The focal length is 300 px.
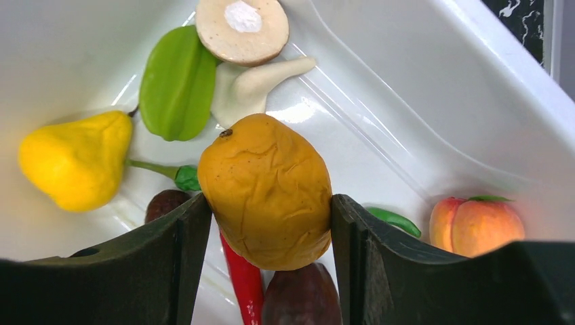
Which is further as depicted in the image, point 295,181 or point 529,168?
point 529,168

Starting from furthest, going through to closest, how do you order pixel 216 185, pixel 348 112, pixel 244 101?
pixel 348 112 > pixel 244 101 > pixel 216 185

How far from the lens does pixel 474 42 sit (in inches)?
5.78

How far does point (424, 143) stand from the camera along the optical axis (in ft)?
0.91

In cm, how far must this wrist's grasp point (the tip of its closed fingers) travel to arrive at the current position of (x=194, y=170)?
14.0

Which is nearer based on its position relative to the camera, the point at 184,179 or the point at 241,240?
the point at 241,240

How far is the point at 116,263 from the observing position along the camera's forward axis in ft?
0.21

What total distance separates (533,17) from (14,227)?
0.49 metres

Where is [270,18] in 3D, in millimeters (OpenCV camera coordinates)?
(-14, -123, 245)

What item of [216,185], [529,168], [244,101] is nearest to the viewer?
[216,185]

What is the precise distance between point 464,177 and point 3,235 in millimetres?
376

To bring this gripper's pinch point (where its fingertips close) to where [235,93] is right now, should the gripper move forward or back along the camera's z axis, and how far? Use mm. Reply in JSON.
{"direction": "forward", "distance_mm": 100}

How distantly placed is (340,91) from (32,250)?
11.03 inches

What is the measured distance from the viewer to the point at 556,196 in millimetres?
200

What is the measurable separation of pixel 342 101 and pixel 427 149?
9.4 centimetres

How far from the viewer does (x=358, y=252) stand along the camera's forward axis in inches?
3.93

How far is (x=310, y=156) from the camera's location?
0.14 m

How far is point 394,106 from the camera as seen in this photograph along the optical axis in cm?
26.6

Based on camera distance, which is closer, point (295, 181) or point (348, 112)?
point (295, 181)

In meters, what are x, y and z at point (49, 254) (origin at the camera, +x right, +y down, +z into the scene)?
(-0.181, 0.067, 0.221)

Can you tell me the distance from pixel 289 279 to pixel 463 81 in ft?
0.67

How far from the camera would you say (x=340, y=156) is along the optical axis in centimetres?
28.8

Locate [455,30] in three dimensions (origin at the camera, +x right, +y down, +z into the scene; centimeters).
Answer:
(8.5, -6.9, 14.8)

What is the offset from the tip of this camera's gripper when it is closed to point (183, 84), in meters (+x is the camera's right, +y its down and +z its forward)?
(-0.071, -0.078, 0.073)

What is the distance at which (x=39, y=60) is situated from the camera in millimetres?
187

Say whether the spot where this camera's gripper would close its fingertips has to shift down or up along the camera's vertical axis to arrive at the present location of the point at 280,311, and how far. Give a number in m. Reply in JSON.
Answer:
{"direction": "down", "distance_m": 0.107}
